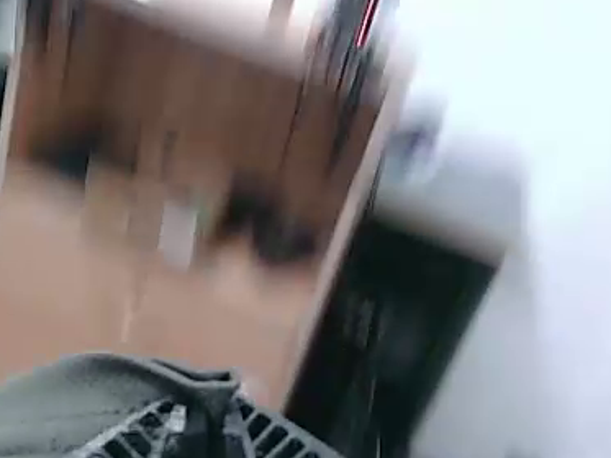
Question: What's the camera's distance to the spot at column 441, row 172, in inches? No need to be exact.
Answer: About 55 inches

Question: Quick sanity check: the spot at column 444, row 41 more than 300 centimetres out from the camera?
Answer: No

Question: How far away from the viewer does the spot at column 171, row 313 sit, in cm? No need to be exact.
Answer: About 104 centimetres

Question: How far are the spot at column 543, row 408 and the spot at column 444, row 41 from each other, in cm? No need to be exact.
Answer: About 74 centimetres

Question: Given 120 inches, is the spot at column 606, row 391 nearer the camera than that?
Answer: Yes

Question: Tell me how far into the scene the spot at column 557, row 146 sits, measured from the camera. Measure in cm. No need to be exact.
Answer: About 139 centimetres

